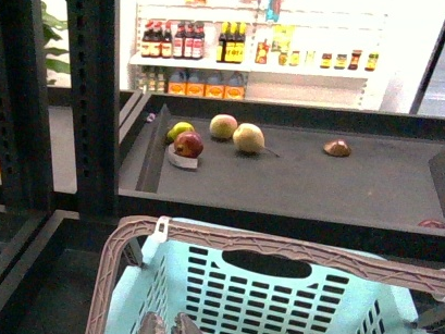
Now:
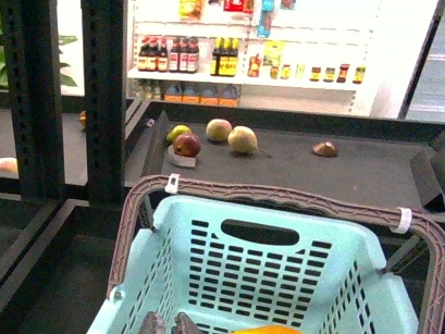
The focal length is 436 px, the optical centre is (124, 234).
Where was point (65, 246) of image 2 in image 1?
[52, 263]
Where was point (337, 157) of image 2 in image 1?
[351, 157]
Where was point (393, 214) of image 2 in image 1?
[438, 280]
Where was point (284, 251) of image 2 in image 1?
[294, 285]
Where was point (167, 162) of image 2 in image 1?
[166, 162]
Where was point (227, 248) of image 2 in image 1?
[229, 279]
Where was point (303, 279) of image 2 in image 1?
[314, 315]
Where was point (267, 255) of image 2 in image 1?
[274, 287]
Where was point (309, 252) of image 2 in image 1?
[322, 287]
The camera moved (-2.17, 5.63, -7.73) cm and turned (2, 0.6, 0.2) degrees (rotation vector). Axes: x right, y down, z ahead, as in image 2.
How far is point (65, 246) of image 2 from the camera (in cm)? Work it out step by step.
Match in image 1: (52, 263)
Lens distortion: small
With the camera's turn undone = (52, 263) rotated by (-2, -0.6, -0.2) degrees = (47, 279)
Disparity in y = 279 − 246 = 33 px
Pixels from centre = 279 − 234 = 45 px
Depth = (focal length × move down − pixels from centre × move ahead) / disparity = (436 × 5.63 − 45 × (-7.73)) / 33 = (2454.68 − (-347.85)) / 33 = 2802.53 / 33 = 84.9 cm
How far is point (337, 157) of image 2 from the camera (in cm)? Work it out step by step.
Match in image 1: (351, 157)
Lens distortion: small
With the camera's turn undone = (351, 157) rotated by (-2, -0.6, -0.2) degrees = (344, 172)
Disparity in y = 172 − 157 = 15 px
Pixels from centre = 172 − 234 = -62 px
Depth = (focal length × move down − pixels from centre × move ahead) / disparity = (436 × 5.63 − (-62) × (-7.73)) / 15 = (2454.68 − 479.26) / 15 = 1975.42 / 15 = 131.7 cm
